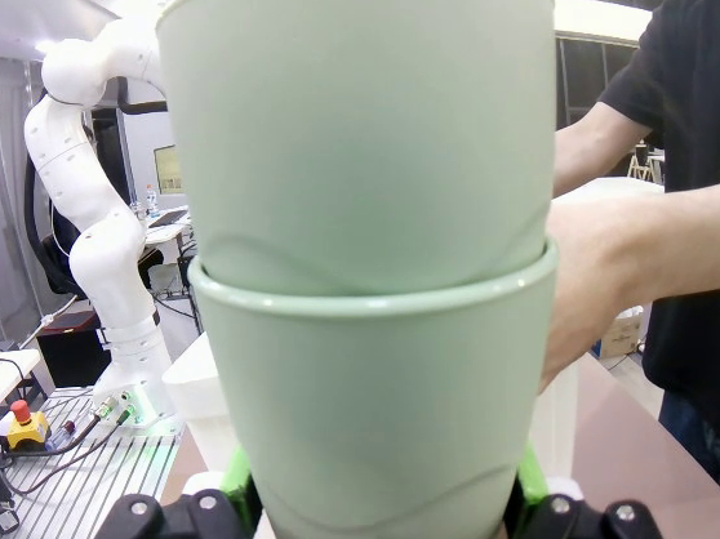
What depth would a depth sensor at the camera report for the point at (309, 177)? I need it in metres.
0.061 metres
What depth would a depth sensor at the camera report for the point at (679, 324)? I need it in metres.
0.533 metres
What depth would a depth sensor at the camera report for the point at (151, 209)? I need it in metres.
3.236 metres
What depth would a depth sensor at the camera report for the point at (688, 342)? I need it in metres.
0.518 metres
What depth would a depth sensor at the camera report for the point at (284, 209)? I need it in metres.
0.064 metres
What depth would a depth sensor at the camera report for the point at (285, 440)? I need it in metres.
0.078 metres
